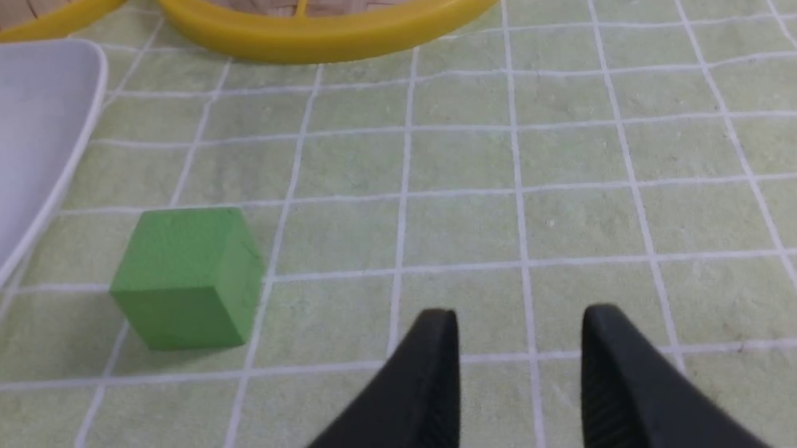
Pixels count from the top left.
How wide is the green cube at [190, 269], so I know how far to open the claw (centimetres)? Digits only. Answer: 5.1
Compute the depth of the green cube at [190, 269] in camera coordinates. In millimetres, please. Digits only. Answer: 235
